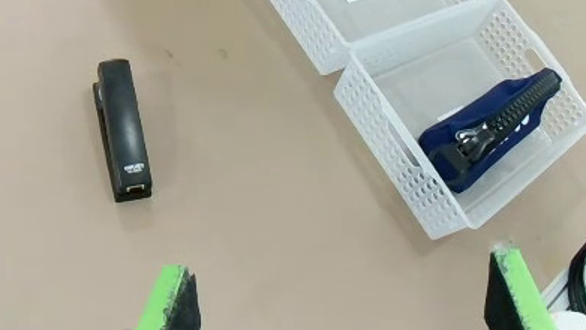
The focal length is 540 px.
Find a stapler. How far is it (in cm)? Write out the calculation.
Location: (122, 129)
Opposite edges: (108, 60), (134, 200)
Size in the image = sqrt((134 - 108)**2 + (200 - 60)**2) = 142 px
True size ~ 12.1 cm
Depth = focal length * true size / size in the image = 540 * 12.1 / 142 = 46.0 cm
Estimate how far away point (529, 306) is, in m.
0.11
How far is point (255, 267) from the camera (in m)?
0.46
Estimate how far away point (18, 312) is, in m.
0.36
